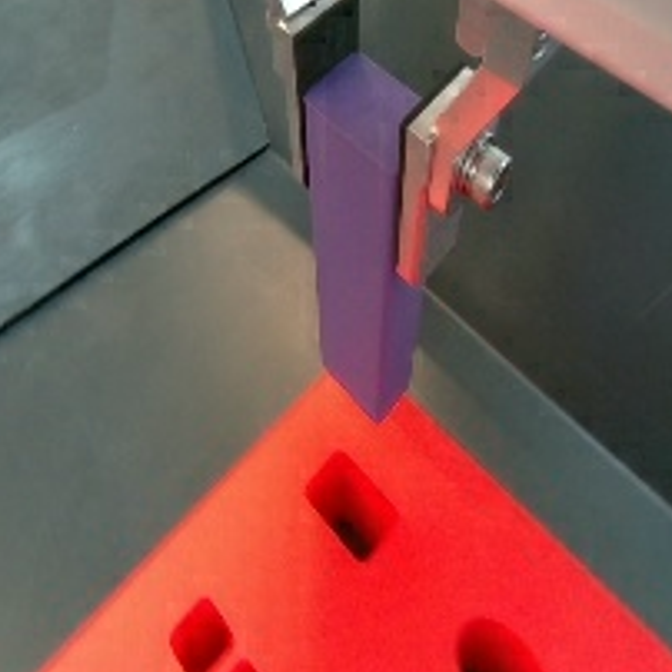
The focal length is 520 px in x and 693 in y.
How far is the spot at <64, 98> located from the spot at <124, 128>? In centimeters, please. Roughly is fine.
4 cm
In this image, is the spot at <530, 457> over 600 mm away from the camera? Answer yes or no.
no
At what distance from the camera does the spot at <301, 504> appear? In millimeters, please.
222 mm
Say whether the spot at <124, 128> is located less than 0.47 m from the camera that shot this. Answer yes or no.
yes
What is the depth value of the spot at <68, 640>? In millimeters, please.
244 mm
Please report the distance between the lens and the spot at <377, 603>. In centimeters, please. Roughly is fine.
20 cm
